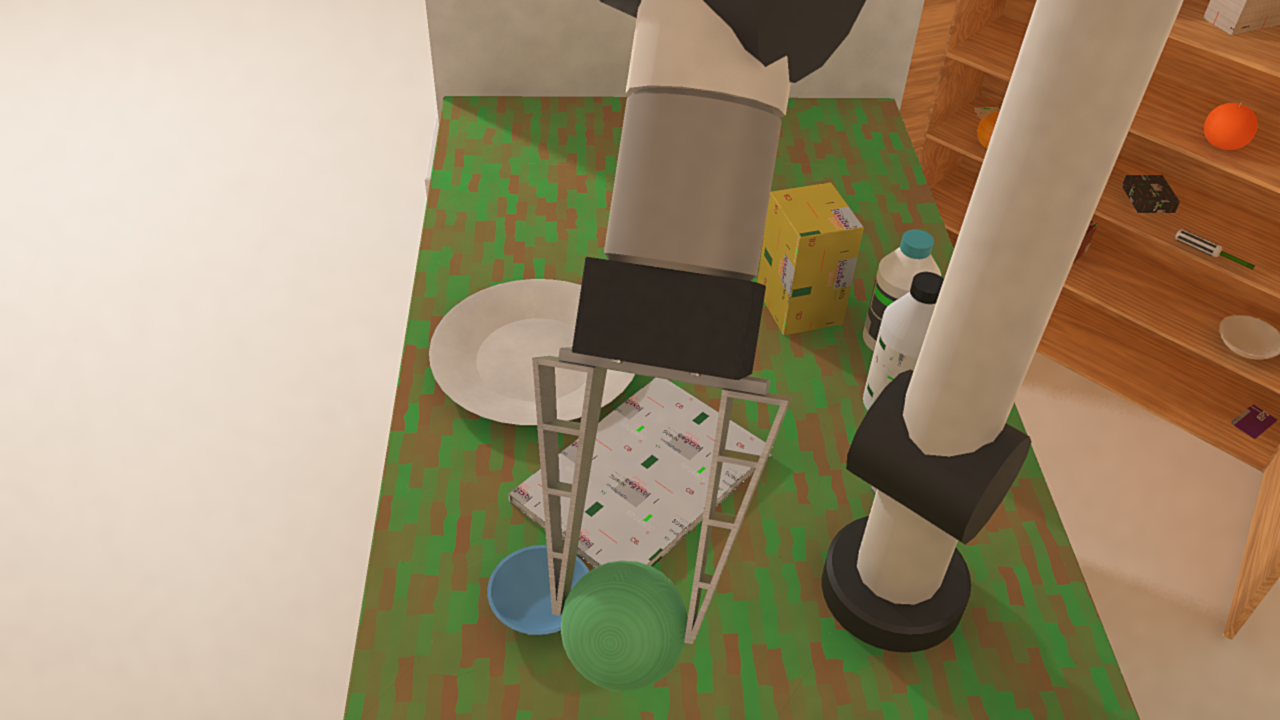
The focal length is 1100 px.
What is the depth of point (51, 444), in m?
2.037
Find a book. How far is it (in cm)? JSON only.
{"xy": [645, 476], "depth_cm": 99.5}
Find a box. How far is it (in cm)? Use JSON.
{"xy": [808, 257], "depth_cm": 108.4}
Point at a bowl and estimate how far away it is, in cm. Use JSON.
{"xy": [527, 591], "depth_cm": 91.2}
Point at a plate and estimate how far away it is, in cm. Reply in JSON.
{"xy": [504, 346], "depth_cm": 112.2}
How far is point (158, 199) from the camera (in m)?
2.584
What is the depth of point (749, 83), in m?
0.443
